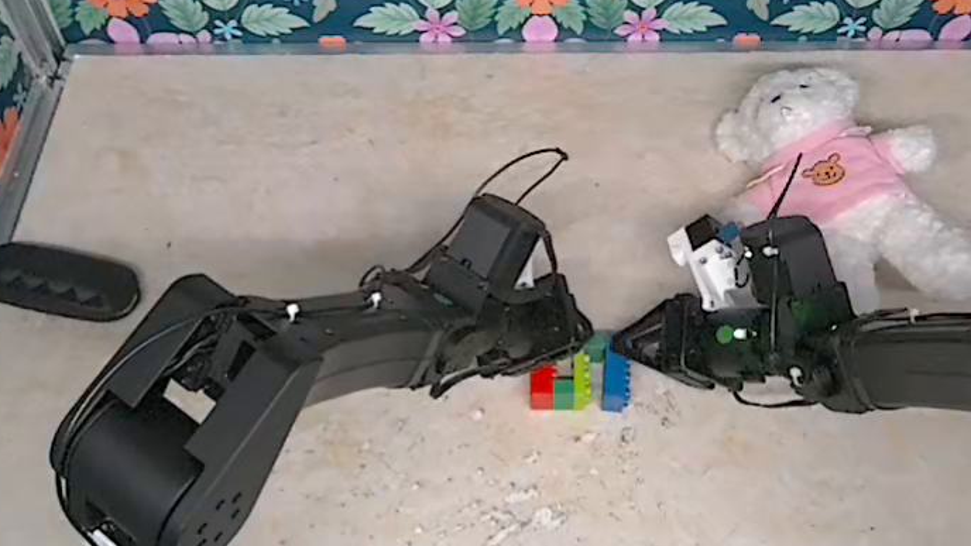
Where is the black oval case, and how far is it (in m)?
(69, 282), 0.985 m
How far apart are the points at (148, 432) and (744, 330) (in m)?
0.50
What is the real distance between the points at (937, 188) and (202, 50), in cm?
85.5
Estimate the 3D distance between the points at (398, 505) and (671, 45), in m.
0.64
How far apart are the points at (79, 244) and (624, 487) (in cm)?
58.5
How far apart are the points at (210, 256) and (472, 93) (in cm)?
34.5
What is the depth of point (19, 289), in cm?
98.0
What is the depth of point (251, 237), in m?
1.06
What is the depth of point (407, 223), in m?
1.07
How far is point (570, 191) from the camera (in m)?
1.11
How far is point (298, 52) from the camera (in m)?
1.24
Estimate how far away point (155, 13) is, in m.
1.22
